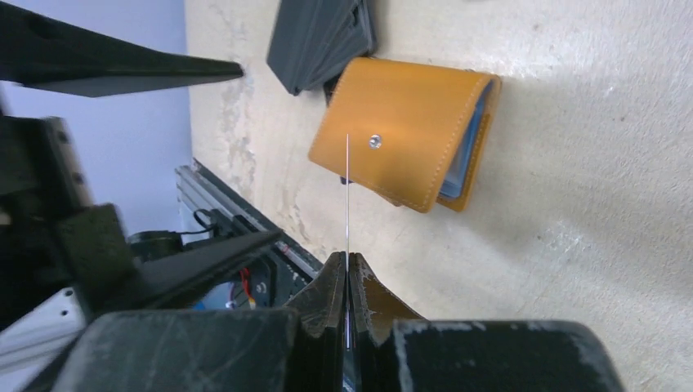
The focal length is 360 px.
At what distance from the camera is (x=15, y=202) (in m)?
0.14

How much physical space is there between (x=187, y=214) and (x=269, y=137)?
375 millimetres

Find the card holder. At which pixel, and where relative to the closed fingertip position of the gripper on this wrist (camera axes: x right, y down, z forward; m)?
(400, 140), offset (0.028, -0.059, 0.044)

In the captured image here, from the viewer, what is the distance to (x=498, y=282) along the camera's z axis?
0.20 metres

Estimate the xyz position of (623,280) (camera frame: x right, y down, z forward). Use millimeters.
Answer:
(116, 34, 150)

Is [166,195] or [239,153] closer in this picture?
[239,153]

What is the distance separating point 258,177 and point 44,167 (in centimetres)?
26.2

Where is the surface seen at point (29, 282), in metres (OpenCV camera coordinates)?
(-0.126, 0.032, 0.136)

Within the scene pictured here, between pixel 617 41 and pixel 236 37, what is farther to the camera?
pixel 236 37

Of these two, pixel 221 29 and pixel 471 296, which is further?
pixel 221 29

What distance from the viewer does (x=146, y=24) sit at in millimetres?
569

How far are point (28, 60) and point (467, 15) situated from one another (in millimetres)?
188

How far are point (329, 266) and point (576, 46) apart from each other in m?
0.14

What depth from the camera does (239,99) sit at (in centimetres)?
42.7

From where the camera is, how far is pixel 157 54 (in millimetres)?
144

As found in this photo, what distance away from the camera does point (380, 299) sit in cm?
9.0

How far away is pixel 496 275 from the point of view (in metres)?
0.20

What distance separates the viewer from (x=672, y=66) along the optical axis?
129 millimetres
